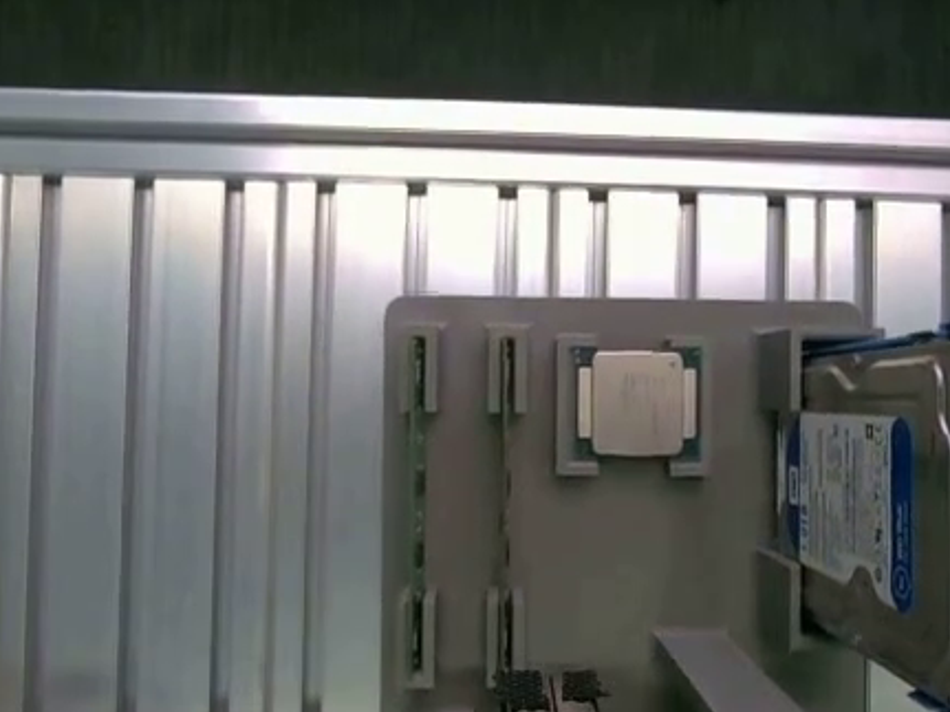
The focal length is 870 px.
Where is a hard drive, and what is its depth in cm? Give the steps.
Pixel: (918, 534)
Opposite edges: (916, 342), (916, 688)
Span in pixels = 688 - 342 = 346 px
Real span ~ 10.2 cm
Distance from the camera = focal length * real span / span in pixels = 870 * 10.2 / 346 = 25.6 cm
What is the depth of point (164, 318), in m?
0.376
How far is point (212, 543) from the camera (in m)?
0.373
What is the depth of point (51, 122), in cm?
37.6
